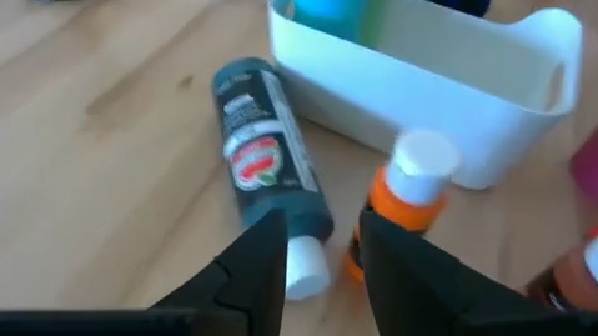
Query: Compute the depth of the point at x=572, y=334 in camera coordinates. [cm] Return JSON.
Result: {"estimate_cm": 3.9}
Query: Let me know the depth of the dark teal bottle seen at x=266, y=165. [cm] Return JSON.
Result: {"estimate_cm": 21.8}
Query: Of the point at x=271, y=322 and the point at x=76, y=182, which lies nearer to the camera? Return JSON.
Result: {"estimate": "point at x=271, y=322"}
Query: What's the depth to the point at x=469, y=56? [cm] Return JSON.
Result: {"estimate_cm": 34.5}
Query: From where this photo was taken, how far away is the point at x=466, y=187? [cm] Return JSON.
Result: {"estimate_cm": 28.4}
